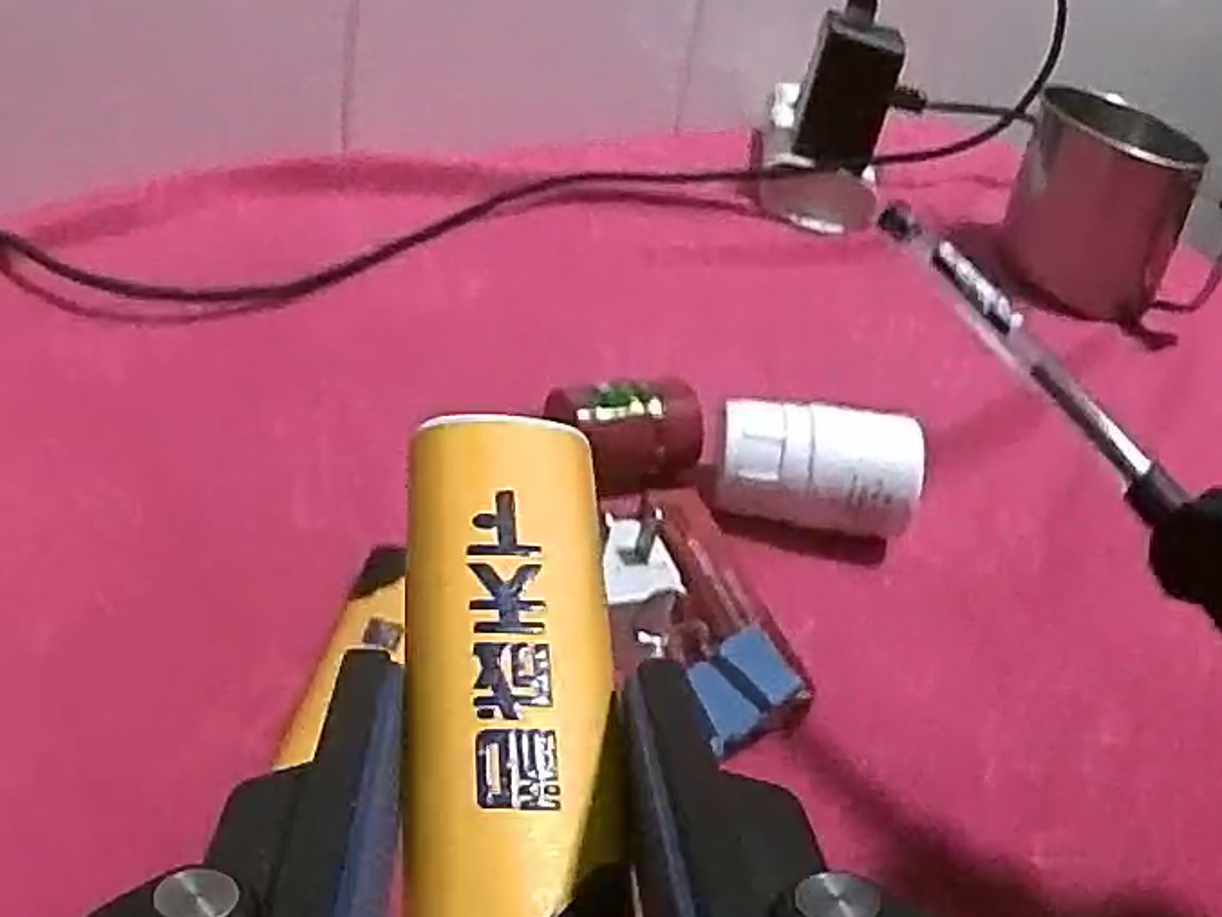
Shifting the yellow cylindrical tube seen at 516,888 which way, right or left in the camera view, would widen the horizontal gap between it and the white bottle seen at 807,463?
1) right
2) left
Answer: 2)
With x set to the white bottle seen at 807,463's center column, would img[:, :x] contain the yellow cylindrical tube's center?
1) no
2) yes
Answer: 2)
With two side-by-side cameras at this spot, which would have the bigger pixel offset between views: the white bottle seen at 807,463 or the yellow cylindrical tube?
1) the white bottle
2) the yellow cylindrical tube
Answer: 2)
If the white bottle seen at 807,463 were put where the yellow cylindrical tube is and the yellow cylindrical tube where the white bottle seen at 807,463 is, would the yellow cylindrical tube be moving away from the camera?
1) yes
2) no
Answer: 1)
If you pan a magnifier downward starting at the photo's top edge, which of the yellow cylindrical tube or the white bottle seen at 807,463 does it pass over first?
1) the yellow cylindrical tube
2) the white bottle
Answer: 2)
